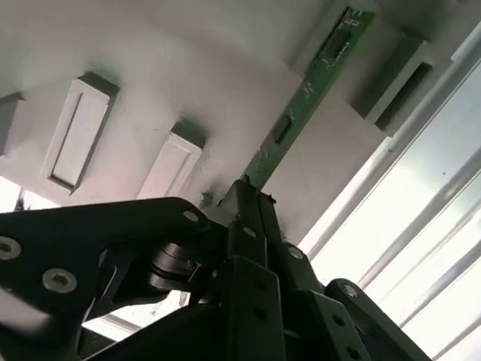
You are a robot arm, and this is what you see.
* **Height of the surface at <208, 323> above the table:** 124 mm
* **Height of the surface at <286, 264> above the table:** 87 mm
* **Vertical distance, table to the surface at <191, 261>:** 93 mm
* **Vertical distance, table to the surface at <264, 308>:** 121 mm
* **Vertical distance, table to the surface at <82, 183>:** 0 mm
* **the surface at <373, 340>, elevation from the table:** 108 mm
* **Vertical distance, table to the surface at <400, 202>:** 0 mm
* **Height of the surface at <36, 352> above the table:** 139 mm
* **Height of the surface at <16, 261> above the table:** 128 mm
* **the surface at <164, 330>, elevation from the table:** 130 mm
